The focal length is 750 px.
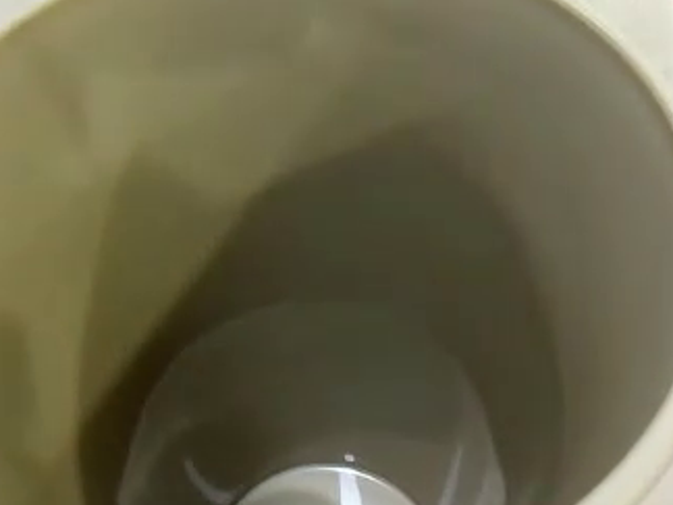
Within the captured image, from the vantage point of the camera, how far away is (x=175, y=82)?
11.8 centimetres

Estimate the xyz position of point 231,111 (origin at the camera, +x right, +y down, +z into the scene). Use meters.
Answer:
(-0.017, -0.024, 0.123)

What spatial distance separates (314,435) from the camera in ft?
0.553

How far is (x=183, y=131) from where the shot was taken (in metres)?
0.123

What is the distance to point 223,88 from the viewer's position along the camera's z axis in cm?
12.1

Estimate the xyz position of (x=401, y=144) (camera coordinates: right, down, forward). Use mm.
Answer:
(11, -18, 125)

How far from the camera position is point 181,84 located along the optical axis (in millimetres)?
118

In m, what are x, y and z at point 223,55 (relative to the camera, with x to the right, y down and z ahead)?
(-0.018, -0.032, 0.117)

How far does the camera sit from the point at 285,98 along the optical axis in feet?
0.405

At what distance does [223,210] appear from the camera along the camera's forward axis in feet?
0.441

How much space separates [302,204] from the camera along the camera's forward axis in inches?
5.39

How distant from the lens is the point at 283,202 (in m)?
0.136
